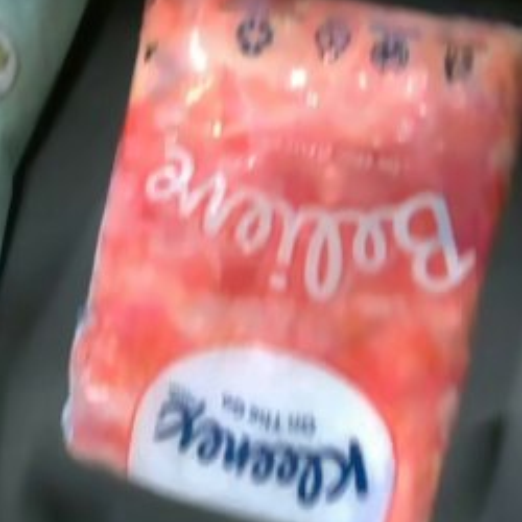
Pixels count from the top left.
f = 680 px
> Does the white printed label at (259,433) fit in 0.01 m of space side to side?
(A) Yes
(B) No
(B) No
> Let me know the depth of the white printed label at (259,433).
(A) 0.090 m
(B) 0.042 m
(A) 0.090 m
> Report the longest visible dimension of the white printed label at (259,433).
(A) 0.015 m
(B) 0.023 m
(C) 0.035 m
(C) 0.035 m
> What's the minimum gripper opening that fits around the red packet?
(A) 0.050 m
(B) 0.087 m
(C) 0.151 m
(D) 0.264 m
(A) 0.050 m
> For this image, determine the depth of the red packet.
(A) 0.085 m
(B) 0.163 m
(A) 0.085 m
